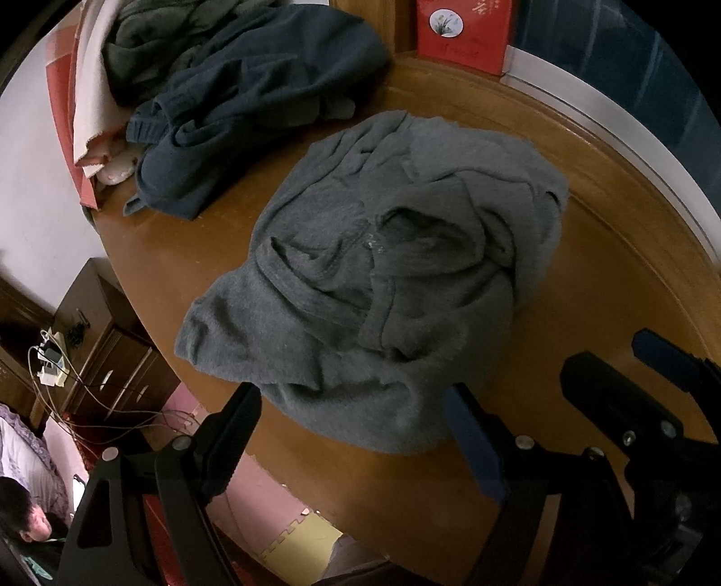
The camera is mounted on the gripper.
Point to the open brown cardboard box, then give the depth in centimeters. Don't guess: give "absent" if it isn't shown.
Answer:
absent
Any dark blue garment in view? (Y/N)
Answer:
Y
